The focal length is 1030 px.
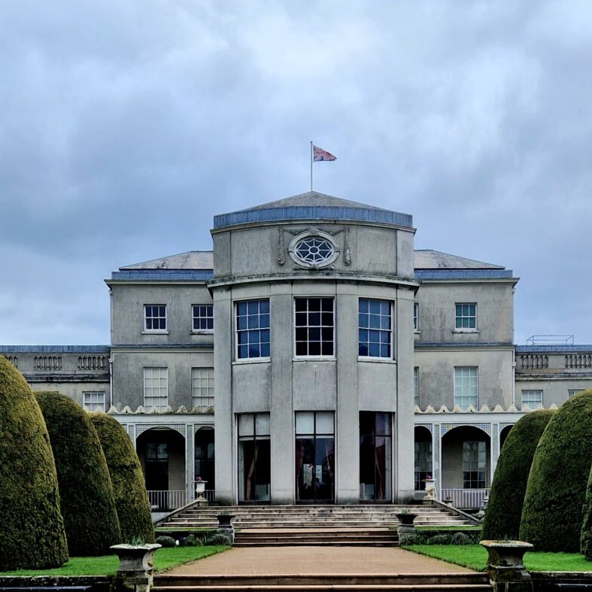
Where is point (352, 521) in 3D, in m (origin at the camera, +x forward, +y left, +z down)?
(32.99, -1.82, 7.26)

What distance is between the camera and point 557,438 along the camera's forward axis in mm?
22389

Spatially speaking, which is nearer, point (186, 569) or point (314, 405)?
point (186, 569)

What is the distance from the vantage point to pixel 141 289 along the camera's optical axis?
47331mm

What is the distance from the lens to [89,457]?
21723 millimetres

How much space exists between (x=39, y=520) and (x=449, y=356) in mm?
30964

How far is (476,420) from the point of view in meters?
40.6

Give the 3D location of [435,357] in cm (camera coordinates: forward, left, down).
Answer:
(4660, -633, 279)

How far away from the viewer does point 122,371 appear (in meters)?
46.6

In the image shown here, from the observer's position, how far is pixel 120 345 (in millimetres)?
46686

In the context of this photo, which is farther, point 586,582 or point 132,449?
point 132,449

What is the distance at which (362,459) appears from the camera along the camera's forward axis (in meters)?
36.6

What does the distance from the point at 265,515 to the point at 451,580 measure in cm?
1797

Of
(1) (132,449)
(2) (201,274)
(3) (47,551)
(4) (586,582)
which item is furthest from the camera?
(2) (201,274)

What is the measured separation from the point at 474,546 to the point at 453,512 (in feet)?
30.9

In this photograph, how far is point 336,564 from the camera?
66.3ft

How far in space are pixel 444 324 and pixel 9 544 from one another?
32130mm

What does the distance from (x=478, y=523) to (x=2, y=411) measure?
19110 millimetres

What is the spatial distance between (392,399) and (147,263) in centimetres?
1678

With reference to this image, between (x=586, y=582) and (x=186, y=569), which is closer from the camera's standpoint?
(x=586, y=582)

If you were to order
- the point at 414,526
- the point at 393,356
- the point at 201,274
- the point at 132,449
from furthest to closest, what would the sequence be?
the point at 201,274 → the point at 393,356 → the point at 414,526 → the point at 132,449

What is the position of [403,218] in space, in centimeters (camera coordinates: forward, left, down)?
(3854, -401, -288)

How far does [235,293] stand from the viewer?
124ft
